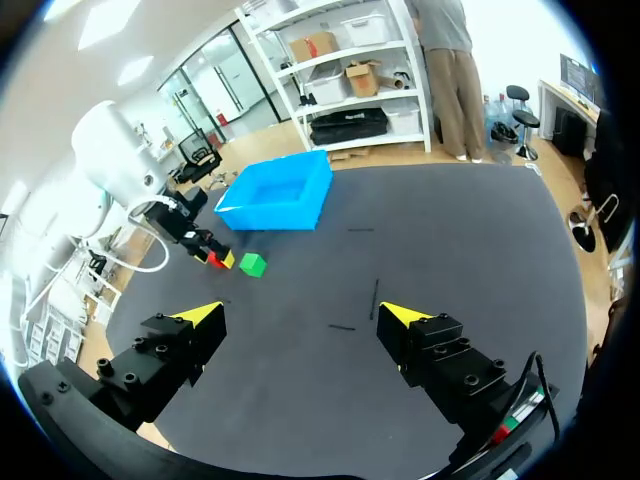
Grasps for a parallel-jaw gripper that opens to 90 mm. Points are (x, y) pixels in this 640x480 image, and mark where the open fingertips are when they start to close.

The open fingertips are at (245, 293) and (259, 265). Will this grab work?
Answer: No

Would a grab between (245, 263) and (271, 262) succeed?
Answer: Yes

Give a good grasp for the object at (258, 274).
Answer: [[248, 282], [262, 254]]

